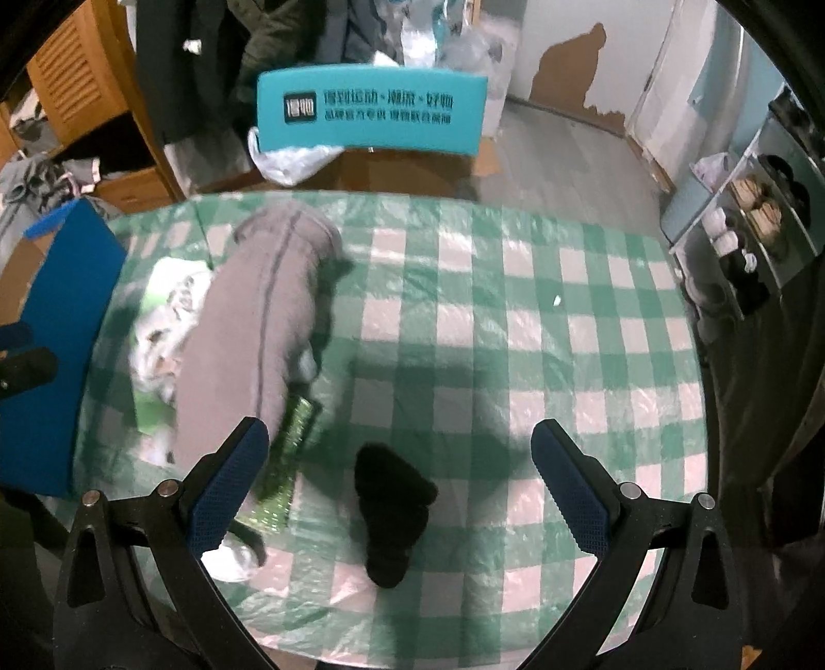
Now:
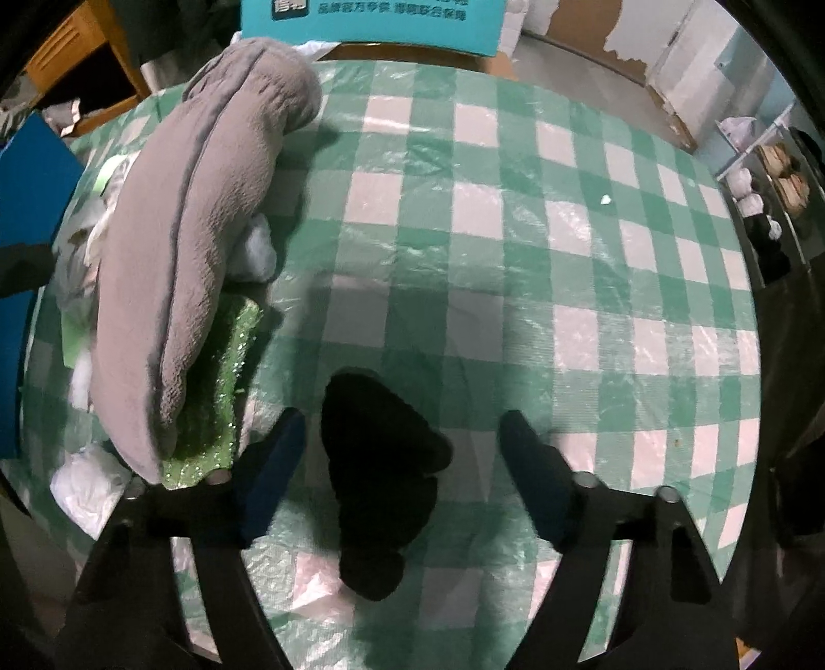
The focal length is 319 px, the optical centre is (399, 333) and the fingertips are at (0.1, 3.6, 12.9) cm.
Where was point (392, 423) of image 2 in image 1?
[400, 475]
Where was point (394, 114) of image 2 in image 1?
[393, 246]
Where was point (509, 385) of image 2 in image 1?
[477, 448]
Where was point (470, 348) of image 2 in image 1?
[450, 425]
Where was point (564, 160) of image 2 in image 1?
[524, 273]
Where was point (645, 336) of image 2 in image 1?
[586, 404]
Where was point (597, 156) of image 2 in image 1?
[552, 262]
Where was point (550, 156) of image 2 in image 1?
[512, 272]
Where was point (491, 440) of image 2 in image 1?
[465, 486]
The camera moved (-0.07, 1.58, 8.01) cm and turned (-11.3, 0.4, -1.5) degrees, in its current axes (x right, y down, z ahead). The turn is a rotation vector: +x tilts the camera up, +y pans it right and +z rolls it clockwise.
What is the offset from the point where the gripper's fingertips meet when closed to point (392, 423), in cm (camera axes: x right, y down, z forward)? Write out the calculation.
Match in image 1: (400, 475)
Lens distortion: too large to triangulate
Depth: about 10.8 cm
Right of the camera = (x - centre x) * depth / focal length = (392 - 399) * 10.8 / 319 = -0.2 cm
Down from the camera = (y - centre y) * depth / focal length = (423 - 333) * 10.8 / 319 = 3.0 cm
Offset = (right, down, depth) - fingertips = (-0.2, 3.0, 10.8) - (0.1, 3.6, 12.9) = (-0.3, -0.6, -2.1) cm
Between the fingers? maybe
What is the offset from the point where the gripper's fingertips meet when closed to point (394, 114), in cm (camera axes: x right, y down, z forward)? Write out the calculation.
Match in image 1: (393, 246)
Lens distortion: too large to triangulate
Depth: about 17.5 cm
Right of the camera: about -0.3 cm
Down from the camera: about -14.6 cm
Offset = (right, down, depth) - fingertips = (-0.3, -14.6, 17.5) - (0.1, 3.6, 12.9) = (-0.4, -18.2, 4.6) cm
Between the fingers? no
